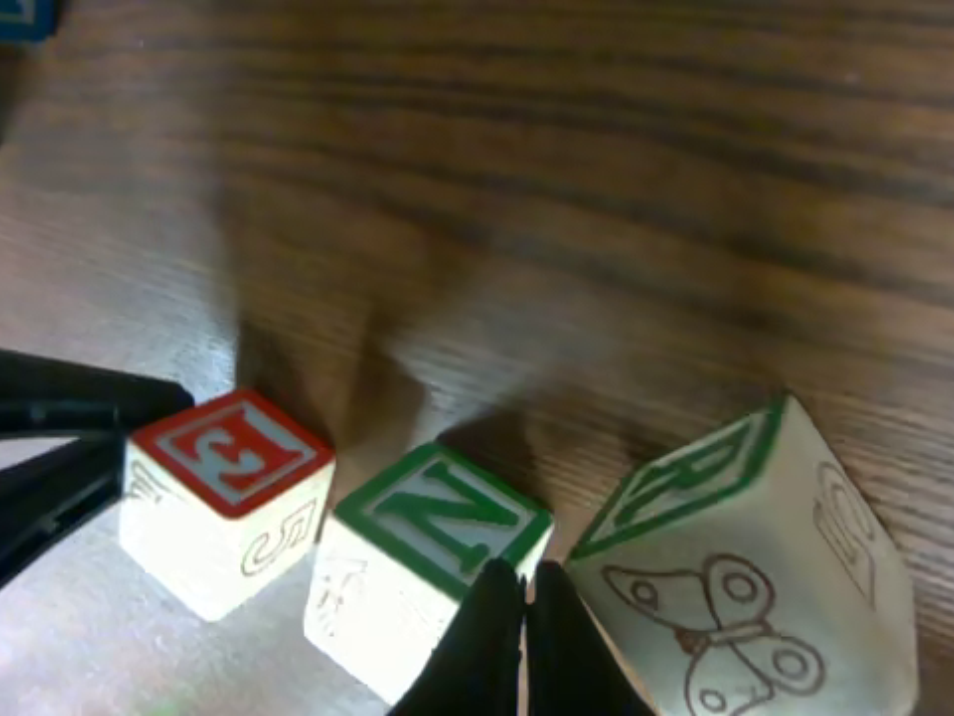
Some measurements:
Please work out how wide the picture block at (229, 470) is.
It's about 4.3 centimetres across.
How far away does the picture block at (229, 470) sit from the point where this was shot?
I'd estimate 12.6 centimetres.
